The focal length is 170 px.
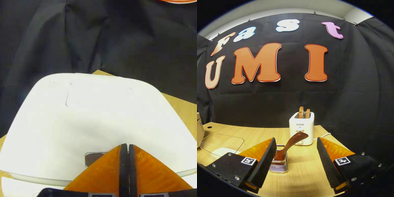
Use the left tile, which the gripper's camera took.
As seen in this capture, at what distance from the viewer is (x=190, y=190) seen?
64 millimetres

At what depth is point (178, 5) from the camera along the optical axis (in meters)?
0.345

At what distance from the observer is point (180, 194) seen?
6.3cm

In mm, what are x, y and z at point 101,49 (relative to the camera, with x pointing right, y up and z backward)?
(9, 232, -665)

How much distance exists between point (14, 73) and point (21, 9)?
0.280 metres

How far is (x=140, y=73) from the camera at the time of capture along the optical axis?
605mm

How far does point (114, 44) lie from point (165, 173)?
58.1 cm

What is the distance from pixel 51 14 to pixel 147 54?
0.413 metres

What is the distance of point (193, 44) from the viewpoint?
405 millimetres

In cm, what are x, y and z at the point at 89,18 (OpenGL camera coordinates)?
(-4.6, 36.1, -58.3)

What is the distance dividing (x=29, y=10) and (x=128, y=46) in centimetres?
41.2

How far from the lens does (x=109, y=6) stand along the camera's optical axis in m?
0.526

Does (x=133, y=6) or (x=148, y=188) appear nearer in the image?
(x=148, y=188)

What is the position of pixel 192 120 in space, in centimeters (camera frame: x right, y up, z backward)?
(32.8, -9.7, -50.9)

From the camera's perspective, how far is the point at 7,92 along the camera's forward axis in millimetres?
609

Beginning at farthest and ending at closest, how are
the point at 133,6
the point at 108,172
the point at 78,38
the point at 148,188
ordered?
the point at 78,38, the point at 133,6, the point at 108,172, the point at 148,188

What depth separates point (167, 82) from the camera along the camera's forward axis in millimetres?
566

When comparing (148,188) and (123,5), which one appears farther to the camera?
(123,5)

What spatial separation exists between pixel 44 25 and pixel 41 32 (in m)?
0.031

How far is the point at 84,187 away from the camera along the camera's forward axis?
0.088 meters

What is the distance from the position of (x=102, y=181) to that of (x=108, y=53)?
61.2cm

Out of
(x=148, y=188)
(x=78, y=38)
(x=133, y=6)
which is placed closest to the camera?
(x=148, y=188)
